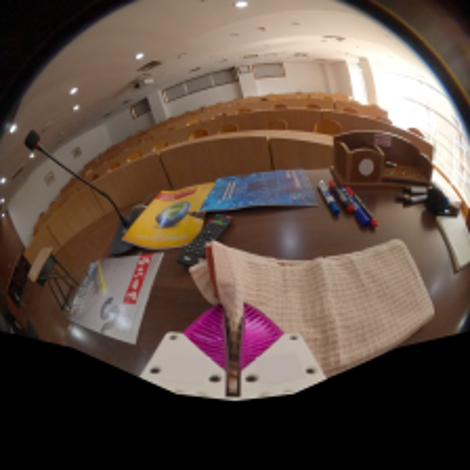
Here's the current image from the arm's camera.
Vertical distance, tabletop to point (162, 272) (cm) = 0.0
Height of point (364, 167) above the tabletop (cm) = 5.8
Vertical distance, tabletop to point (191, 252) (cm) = 1.8
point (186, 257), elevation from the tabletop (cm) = 2.0
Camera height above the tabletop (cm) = 24.6
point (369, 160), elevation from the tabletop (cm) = 8.0
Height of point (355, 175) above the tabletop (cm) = 3.5
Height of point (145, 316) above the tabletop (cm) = 0.0
